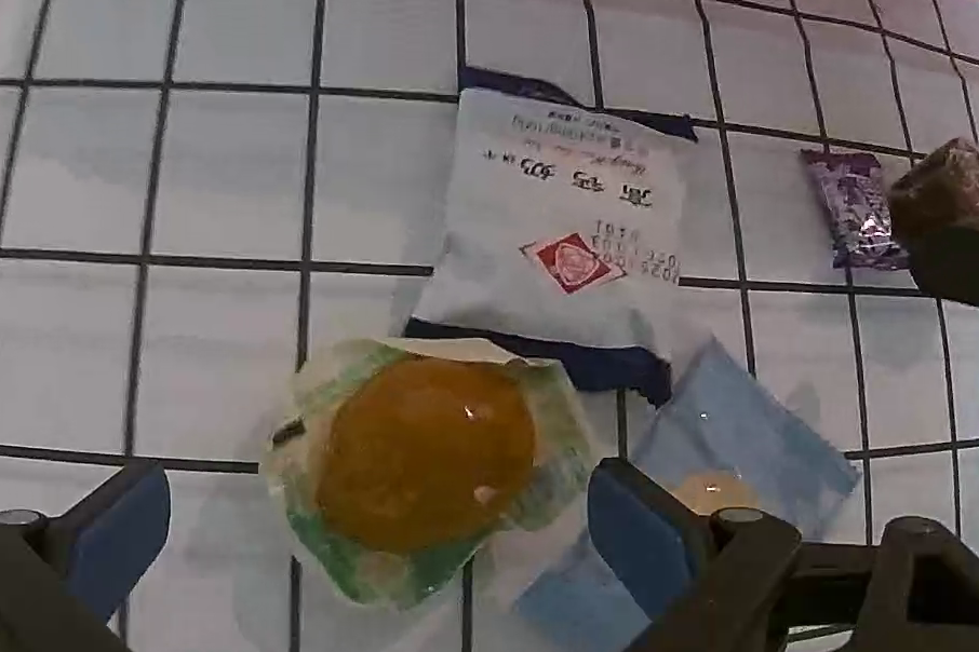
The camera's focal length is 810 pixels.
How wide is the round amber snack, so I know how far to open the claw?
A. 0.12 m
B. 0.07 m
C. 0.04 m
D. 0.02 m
C
